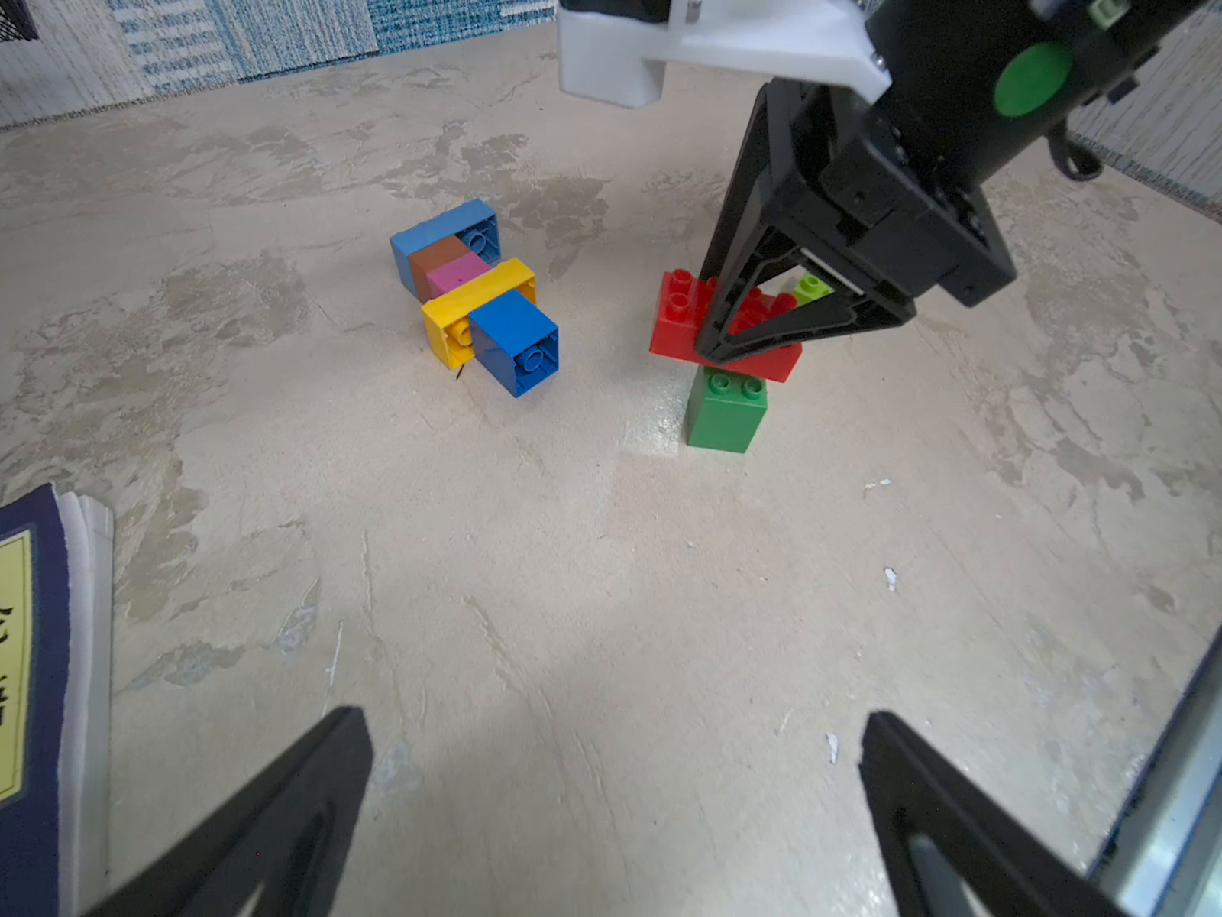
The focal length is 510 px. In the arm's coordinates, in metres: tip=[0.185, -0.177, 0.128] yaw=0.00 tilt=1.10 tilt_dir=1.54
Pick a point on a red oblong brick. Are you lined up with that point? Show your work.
Red oblong brick: at (679, 331)
Going straight down, the gripper lands at: (598, 787)
Gap right in the picture ≈ 0.029 m
Gap up in the picture ≈ 0.154 m
Picture right, in the arm's axes = (cos(yaw), sin(yaw)) = (cos(0.00), sin(0.00)) = (1.000, 0.000)
Picture up, in the arm's axes = (-sin(yaw), cos(yaw)) = (0.000, 1.000)
Move = gap right × picture right + gap up × picture up = 0.029 × (1.000, 0.000) + 0.154 × (0.000, 1.000) = (0.029, 0.154) m
Goal = tip + move = (0.185, -0.177) + (0.029, 0.154) = (0.214, -0.023) m
Length of the move = √(0.029² + 0.154²) = 0.157 m
Lined up (within 0.02 m)? 0.157 ≥ 0.02, so no
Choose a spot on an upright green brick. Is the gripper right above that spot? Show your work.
Upright green brick: at (727, 409)
Going straight down, the gripper lands at: (598, 787)
Gap right in the picture ≈ 0.056 m
Gap up in the picture ≈ 0.141 m
Picture right, in the arm's axes = (cos(yaw), sin(yaw)) = (cos(0.00), sin(0.00)) = (1.000, 0.000)
Picture up, in the arm's axes = (-sin(yaw), cos(yaw)) = (0.000, 1.000)
Move = gap right × picture right + gap up × picture up = 0.056 × (1.000, 0.000) + 0.141 × (0.000, 1.000) = (0.056, 0.141) m
Goal = tip + move = (0.185, -0.177) + (0.056, 0.141) = (0.241, -0.036) m
Length of the move = √(0.056² + 0.141²) = 0.152 m
Lined up (within 0.02 m)? 0.152 ≥ 0.02, so no
